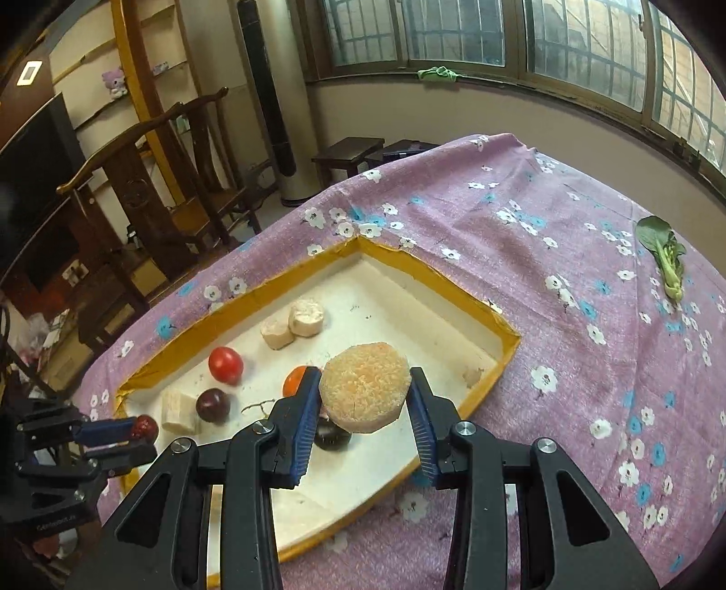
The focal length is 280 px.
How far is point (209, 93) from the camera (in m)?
1.190
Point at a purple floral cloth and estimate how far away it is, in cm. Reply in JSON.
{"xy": [586, 392], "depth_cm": 16.2}
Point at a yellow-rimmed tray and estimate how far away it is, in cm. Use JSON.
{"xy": [376, 293], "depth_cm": 26.0}
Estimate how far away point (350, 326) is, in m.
0.240
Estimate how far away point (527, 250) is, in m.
0.254
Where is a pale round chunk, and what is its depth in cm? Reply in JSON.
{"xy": [364, 384], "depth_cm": 10.3}
